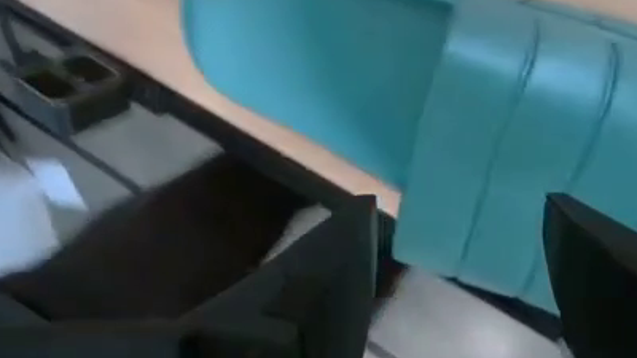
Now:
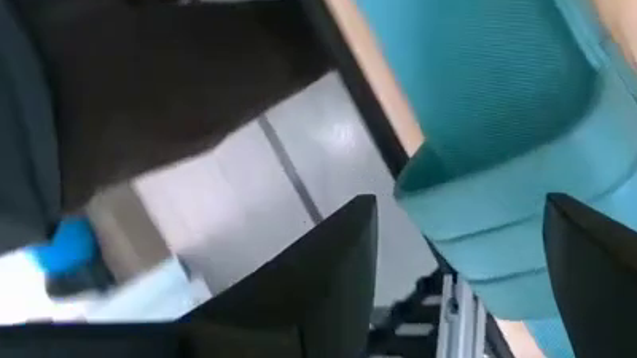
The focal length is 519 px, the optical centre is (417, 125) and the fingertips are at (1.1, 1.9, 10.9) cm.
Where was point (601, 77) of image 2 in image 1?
[458, 4]
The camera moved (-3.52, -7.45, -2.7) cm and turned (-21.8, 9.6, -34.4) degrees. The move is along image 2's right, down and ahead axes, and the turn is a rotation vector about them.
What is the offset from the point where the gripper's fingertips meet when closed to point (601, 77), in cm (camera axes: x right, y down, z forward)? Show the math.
In image 1: (458, 4)
Lens distortion: small
With the camera's turn undone = (458, 4) rotated by (21.8, -9.6, 34.4) degrees = (510, -193)
Disparity in y = -193 − 77 = -270 px
Pixels from centre = -193 − 125 = -318 px
Depth = (focal length × move down − pixels from centre × move ahead) / disparity = (519 × (-7.45) − (-318) × (-2.7)) / (-270) = (-3866.55 − 858.6) / (-270) = -4725.15 / (-270) = 17.5 cm
Right of the camera = (x − centre x) × depth / focal length = (601 − 417) × 17.5 / 519 = 6.2 cm
Down from the camera = (y − centre y) × depth / focal length = (77 − 125) × 17.5 / 519 = -1.6 cm
Offset = (right, down, depth) − fingertips = (6.2, -1.6, 17.5) − (1.1, 1.9, 10.9) = (5.1, -3.5, 6.6) cm
Between the fingers? no
